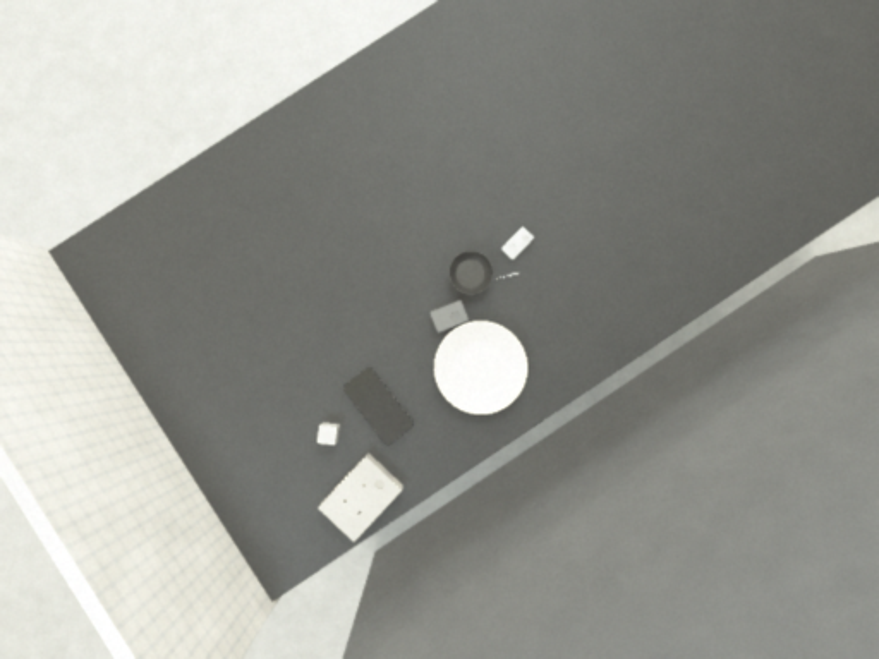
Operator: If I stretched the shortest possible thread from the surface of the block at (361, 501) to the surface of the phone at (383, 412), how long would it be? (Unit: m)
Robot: 0.036
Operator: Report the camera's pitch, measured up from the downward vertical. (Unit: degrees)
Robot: 2
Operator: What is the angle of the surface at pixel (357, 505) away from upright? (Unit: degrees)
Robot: 89
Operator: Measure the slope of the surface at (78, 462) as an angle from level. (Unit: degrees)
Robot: 90
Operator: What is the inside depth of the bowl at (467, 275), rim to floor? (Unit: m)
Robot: 0.019
